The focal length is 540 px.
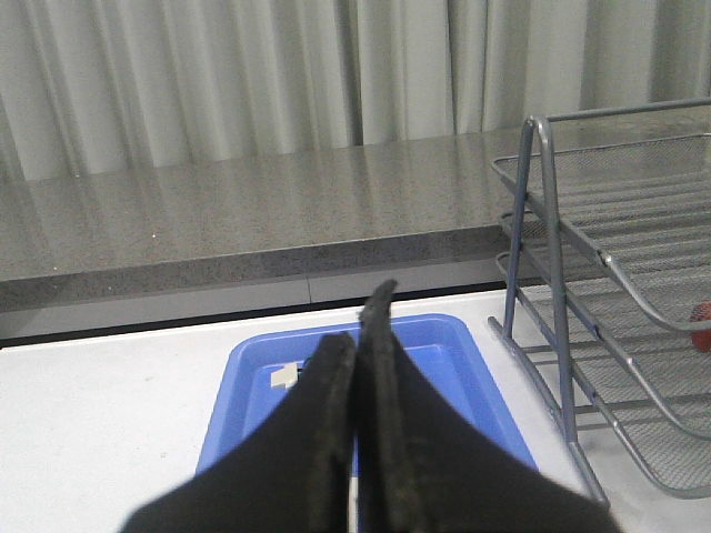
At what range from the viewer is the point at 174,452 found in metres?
0.518

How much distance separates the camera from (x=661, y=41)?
1.218 metres

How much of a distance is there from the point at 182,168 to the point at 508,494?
4.172 feet

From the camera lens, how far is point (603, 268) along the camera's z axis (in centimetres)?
36.7

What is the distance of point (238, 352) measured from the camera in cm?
61.0

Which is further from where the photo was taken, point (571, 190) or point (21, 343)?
point (21, 343)

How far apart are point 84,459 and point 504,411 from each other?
394mm

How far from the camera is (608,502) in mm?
408

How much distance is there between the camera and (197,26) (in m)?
1.139

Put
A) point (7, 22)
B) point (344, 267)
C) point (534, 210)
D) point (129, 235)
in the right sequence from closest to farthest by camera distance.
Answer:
point (534, 210) < point (344, 267) < point (129, 235) < point (7, 22)

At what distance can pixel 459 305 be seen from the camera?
0.717 metres

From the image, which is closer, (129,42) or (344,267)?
(344,267)

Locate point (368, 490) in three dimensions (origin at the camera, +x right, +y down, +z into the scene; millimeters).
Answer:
(2, 41, 91)

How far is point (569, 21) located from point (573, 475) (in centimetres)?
104.2

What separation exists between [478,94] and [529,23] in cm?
19.3

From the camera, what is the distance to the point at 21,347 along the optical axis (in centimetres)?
73.8

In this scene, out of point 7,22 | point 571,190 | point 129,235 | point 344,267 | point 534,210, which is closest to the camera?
point 534,210

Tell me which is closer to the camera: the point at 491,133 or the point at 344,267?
the point at 344,267

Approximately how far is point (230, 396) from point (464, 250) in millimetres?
358

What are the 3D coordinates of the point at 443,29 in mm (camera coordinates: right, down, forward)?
(187, -455, 1173)

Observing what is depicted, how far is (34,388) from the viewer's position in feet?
2.102

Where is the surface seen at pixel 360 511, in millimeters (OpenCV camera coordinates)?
(1, 47, 96)

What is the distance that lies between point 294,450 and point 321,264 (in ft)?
2.156
